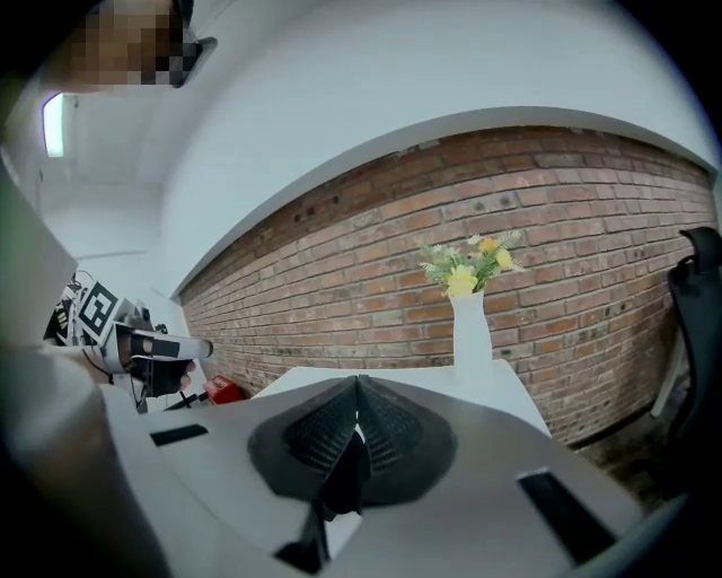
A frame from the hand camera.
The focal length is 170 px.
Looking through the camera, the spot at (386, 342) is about 59.2 centimetres away.
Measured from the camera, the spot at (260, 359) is 93.7 centimetres away.
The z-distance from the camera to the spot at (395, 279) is 54.6 centimetres.
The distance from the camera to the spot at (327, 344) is 69.8 centimetres.
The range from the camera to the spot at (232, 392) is 103.0 centimetres.
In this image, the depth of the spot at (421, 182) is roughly 46.2 centimetres.
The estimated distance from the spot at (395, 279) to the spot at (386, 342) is 22.8 centimetres.
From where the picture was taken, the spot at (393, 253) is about 53.6 centimetres away.
